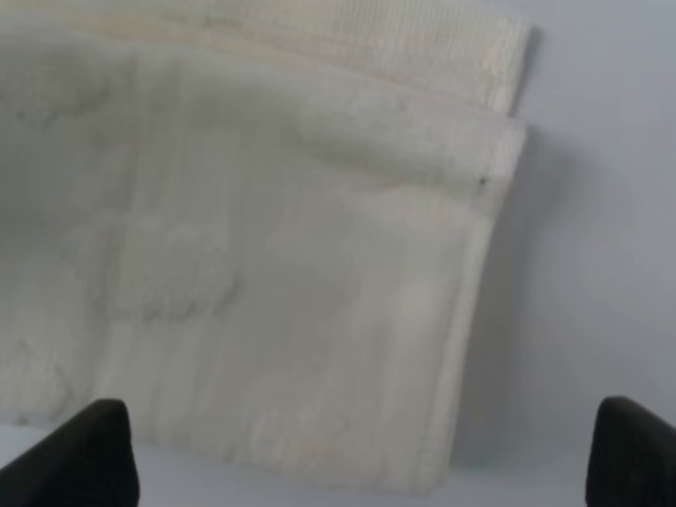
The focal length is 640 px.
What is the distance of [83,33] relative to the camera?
0.18 m

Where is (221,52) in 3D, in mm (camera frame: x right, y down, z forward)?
(-33, -57, 182)

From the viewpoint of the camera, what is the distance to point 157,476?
207mm

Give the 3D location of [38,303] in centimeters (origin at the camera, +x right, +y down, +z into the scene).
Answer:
(-9.1, 1.5, 19.6)

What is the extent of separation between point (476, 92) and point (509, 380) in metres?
0.09

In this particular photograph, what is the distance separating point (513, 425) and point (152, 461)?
4.51 inches

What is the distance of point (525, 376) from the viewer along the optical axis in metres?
0.20

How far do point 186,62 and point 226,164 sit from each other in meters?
0.03

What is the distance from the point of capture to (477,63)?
182mm

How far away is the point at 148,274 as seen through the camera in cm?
19.4

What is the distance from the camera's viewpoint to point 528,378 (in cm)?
20.0

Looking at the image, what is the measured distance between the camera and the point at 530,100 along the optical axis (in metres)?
0.18

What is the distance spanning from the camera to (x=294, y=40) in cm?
18.2

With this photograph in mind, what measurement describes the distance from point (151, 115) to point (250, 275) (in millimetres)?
54

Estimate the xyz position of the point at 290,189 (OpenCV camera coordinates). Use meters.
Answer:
(-0.014, -0.019, 0.189)

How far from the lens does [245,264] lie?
0.19 meters

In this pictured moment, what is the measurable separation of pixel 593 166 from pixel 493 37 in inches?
1.84

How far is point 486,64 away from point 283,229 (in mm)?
75
